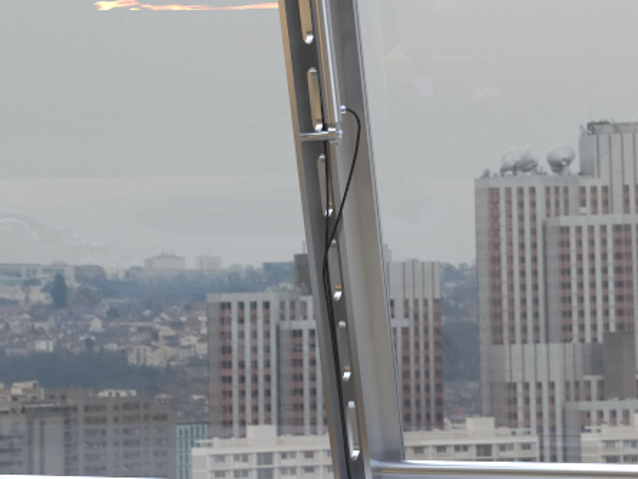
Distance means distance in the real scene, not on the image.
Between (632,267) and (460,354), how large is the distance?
2.22 feet

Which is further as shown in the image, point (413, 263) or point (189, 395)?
point (189, 395)

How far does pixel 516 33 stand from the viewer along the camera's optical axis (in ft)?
13.7

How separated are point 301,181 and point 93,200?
1.03m

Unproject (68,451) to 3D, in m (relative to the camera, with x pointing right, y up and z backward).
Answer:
(-1.02, -0.86, -5.13)

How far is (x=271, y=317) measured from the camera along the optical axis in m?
4.70

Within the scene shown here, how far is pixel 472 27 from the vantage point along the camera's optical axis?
4.23m

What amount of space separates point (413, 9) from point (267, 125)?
2.20ft

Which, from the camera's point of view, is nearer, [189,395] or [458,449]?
[458,449]

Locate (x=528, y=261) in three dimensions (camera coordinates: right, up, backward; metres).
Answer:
(0.71, -0.08, -4.34)

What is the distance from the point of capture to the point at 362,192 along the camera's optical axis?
4440 mm

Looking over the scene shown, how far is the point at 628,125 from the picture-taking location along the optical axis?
413 centimetres

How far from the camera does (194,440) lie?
4.93 metres

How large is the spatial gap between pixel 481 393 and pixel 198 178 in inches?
50.7

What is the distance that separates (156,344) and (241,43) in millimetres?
1213

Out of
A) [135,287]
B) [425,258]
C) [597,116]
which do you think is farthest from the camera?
[135,287]

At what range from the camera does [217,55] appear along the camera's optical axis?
14.9 ft

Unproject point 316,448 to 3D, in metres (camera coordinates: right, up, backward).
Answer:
(-0.01, -0.78, -4.76)

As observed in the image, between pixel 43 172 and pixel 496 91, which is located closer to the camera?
pixel 496 91

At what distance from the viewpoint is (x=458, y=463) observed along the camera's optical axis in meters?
4.42

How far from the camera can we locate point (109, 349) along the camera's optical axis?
4965 mm

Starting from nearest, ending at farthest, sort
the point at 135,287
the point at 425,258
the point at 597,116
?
the point at 597,116
the point at 425,258
the point at 135,287

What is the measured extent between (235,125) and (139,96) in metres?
0.39
